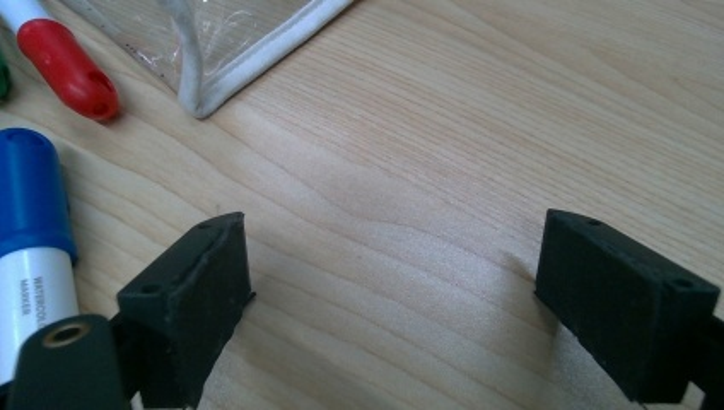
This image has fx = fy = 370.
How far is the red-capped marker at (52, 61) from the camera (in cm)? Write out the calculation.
Real size ≈ 1.5 cm
Opposite edges: (40, 72), (76, 43)
Size in the image = sqrt((76 - 40)^2 + (72 - 43)^2) = 46 px
Depth = focal length * real size / size in the image = 370 * 1.5 / 46 = 12.1 cm
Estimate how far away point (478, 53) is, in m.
0.148
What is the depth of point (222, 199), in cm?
11.5
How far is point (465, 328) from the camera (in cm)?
9.7
